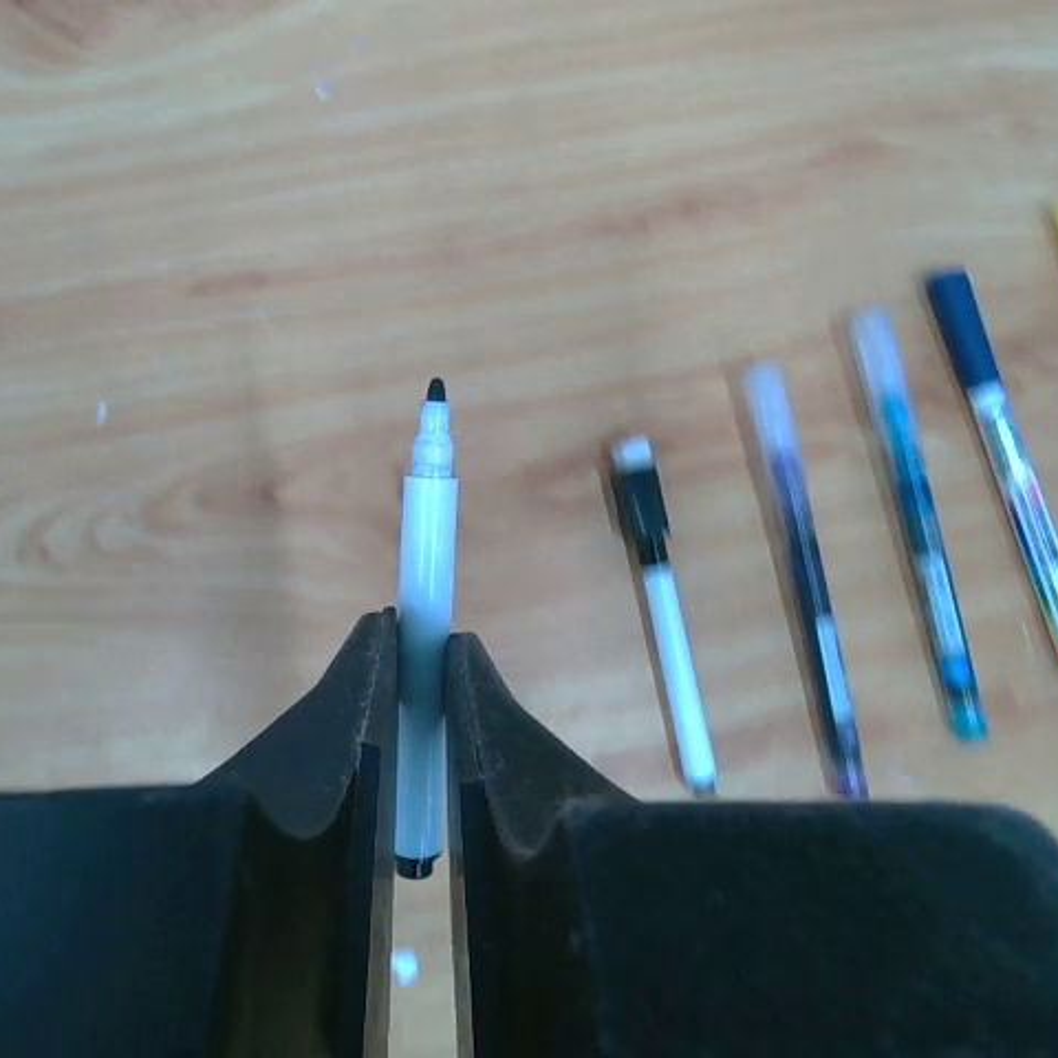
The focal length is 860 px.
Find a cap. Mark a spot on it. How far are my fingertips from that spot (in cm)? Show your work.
Where the fingertips would meet: pixel (423, 644), depth ≈ 14.9 cm
Cap: pixel (951, 287), depth ≈ 28.0 cm
Ahead = object depth − fingertip depth = 28.0 − 14.9 = 13.1 cm
Right of the fingertips ≈ 17.3 cm
Down from the fingertips ≈ -10.1 cm
Straight-line distance = √(ahead² + right² + down²) = √(13.1² + 17.3² + (-10.1)²) = 23.9 cm
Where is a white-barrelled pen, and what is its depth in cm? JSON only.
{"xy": [430, 486], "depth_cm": 13.9}
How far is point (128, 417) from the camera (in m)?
0.27
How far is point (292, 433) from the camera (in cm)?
26.9
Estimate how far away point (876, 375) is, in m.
0.28
